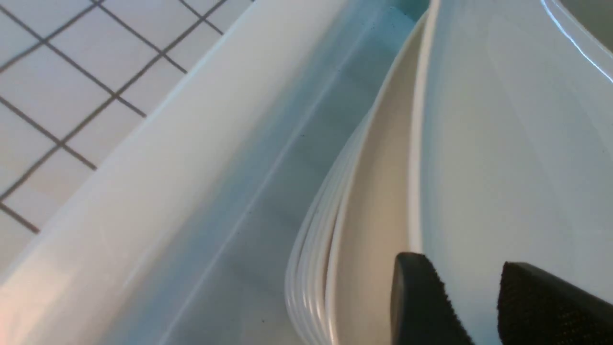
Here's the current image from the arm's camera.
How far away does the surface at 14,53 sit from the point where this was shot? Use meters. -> about 0.225 meters
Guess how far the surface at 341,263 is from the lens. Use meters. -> about 0.172 meters
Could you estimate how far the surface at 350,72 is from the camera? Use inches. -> about 11.6 inches
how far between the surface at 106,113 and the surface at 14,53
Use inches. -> about 2.2 inches
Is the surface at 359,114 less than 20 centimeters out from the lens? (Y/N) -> N
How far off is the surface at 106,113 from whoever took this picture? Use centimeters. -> about 23.1 centimeters
